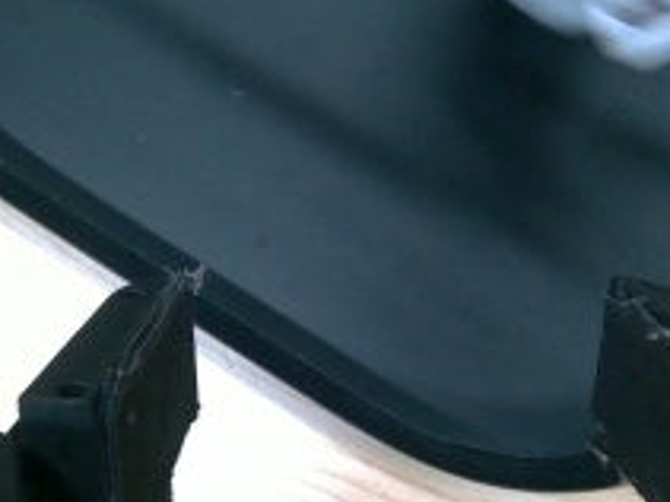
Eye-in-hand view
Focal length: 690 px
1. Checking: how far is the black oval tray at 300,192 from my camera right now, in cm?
20.4 centimetres.
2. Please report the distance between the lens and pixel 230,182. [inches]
8.1 inches.
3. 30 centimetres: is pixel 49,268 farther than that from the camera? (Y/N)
N.
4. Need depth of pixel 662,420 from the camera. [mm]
85 millimetres.
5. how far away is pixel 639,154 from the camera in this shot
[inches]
7.7 inches.
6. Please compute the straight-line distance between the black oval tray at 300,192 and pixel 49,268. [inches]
3.2 inches.
